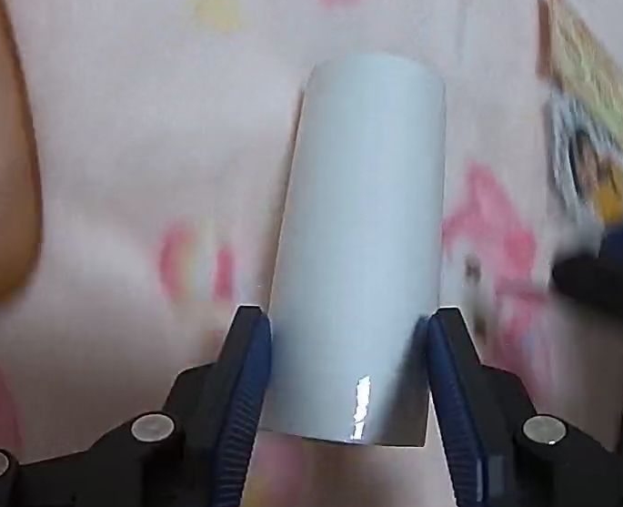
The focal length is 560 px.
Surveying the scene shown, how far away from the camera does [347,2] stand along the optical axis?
0.175m

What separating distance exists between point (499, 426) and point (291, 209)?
78 mm

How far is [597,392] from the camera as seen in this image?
0.735 feet

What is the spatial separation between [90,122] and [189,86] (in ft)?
0.097

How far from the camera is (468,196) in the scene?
19.5 cm

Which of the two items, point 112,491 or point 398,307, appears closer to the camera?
point 112,491

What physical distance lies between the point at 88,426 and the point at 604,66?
0.929 feet

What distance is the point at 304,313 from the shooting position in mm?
122

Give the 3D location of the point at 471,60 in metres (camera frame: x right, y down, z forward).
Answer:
(0.063, -0.075, 0.203)

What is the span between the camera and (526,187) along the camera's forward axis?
0.692ft

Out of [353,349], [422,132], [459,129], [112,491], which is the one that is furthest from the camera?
[459,129]

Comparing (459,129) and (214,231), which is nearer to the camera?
(214,231)

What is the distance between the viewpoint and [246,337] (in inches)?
4.19

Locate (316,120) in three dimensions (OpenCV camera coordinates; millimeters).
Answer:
(1, -35, 143)

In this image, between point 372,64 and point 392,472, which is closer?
point 372,64

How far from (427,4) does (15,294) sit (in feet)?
0.566

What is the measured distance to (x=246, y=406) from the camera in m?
0.095

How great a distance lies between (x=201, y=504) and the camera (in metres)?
0.071

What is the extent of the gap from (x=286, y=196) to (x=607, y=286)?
92 millimetres

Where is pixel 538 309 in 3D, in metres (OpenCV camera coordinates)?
(0.089, 0.024, 0.207)

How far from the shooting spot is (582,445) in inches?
2.84

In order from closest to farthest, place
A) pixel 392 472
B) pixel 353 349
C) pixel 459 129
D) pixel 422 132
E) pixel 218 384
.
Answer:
1. pixel 218 384
2. pixel 353 349
3. pixel 422 132
4. pixel 392 472
5. pixel 459 129

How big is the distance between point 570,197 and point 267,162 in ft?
0.471
